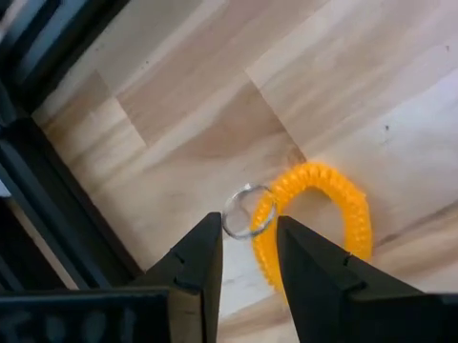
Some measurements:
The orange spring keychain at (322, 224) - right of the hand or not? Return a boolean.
True
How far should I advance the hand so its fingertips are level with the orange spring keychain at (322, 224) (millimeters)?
15
